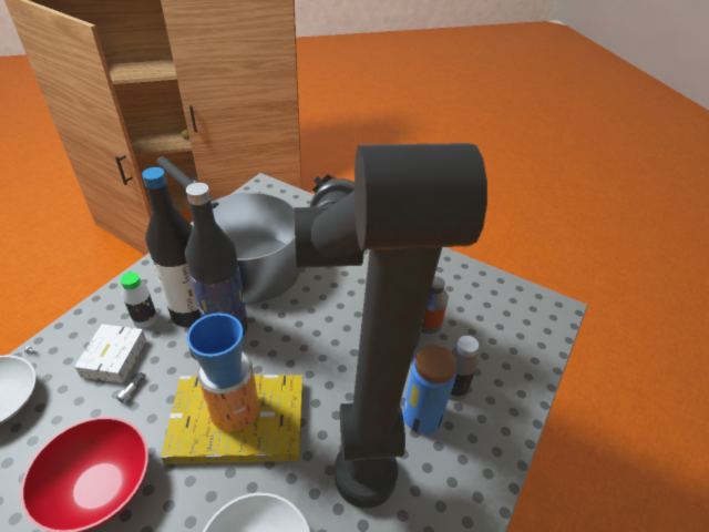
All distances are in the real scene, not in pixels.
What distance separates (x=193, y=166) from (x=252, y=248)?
1386 mm

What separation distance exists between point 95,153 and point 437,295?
145.5cm

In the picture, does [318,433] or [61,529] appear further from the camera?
[318,433]

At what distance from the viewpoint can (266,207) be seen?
1.03m

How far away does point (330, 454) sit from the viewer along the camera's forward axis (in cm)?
74.1

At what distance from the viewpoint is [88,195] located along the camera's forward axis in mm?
2015

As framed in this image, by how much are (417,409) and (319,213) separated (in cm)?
34.9

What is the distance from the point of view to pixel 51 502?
66.3cm

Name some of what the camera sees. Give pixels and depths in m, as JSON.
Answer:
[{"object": "book", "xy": [245, 443], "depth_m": 0.725}, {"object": "bottle", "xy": [170, 249], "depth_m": 0.775}, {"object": "box", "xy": [111, 354], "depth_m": 0.819}]

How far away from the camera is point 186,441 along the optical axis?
724 millimetres

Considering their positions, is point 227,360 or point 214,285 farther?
point 214,285

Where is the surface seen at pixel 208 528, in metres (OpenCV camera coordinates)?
(-0.181, 0.326, 0.626)

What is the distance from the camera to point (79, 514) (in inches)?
26.11

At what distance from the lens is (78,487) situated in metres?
0.69

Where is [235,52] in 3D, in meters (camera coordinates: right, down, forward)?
(-0.434, -0.777, 1.831)

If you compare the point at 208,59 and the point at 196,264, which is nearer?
the point at 196,264

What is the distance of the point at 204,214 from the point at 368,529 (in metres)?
0.48

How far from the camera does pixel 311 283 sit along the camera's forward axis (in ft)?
3.26
